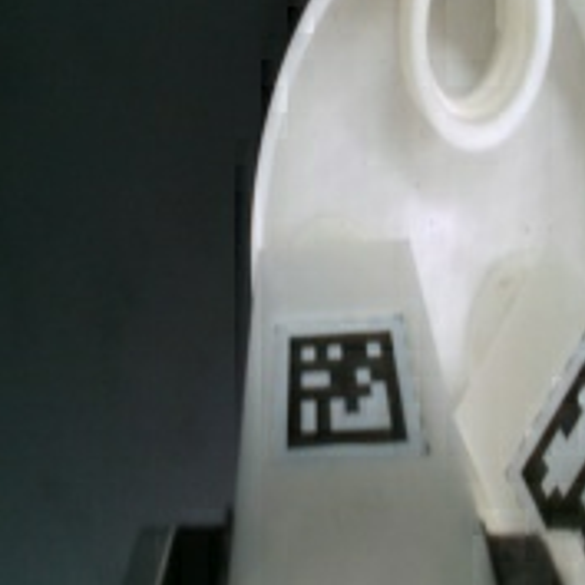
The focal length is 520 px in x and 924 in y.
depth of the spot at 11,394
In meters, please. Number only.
0.170
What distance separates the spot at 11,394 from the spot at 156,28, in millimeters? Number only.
81
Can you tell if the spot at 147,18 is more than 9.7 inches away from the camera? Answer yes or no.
No
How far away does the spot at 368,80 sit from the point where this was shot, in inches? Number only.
5.8
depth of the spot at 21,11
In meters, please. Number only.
0.148
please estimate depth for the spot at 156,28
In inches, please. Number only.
5.8
